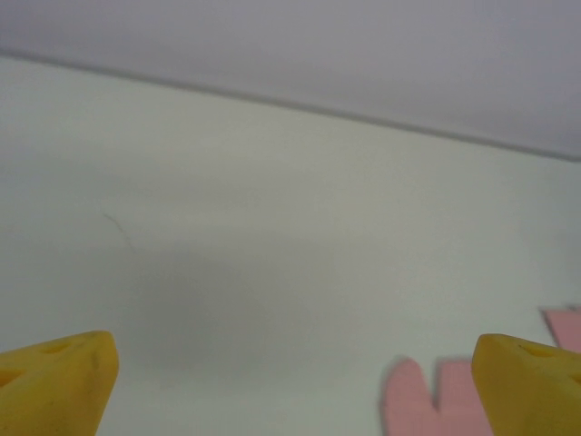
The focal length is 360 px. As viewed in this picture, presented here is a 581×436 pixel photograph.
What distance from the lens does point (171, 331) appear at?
0.241 metres

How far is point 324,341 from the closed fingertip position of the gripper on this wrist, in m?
0.180

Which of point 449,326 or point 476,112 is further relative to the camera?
point 476,112

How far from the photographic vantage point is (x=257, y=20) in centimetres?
39.6

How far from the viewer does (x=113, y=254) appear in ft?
0.872

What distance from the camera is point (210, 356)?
237 mm

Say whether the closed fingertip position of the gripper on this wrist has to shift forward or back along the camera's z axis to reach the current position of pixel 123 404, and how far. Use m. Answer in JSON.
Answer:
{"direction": "forward", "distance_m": 0.116}

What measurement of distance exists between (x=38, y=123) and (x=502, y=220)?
1.597 feet

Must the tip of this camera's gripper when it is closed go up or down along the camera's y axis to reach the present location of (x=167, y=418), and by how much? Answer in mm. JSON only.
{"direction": "down", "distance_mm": 84}

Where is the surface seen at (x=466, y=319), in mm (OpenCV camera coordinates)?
(153, 87, 303)

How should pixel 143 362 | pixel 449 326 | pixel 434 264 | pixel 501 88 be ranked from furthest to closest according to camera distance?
pixel 501 88 > pixel 434 264 > pixel 449 326 > pixel 143 362

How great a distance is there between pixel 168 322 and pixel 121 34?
0.334 metres

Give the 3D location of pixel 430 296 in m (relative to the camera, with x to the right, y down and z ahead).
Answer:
(0.125, 0.068, 0.309)

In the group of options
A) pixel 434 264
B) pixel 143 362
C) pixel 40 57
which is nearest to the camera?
pixel 143 362

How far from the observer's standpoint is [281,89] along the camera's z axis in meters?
0.459

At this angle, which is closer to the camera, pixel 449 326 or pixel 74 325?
pixel 74 325

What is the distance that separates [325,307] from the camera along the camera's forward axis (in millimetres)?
279

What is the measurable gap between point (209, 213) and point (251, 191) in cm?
4.8

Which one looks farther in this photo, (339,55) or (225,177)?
(339,55)

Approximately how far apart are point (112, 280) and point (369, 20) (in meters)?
0.380

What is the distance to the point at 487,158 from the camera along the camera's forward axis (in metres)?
0.468

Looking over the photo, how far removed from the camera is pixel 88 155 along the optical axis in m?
0.319

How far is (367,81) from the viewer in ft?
1.510

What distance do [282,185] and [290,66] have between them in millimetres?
179

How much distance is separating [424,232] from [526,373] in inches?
11.68

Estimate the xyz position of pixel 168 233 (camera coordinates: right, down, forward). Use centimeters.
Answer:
(-9.7, 1.3, 28.8)

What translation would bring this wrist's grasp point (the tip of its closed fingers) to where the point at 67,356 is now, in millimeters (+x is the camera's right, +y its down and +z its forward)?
(-50, -5, -17)
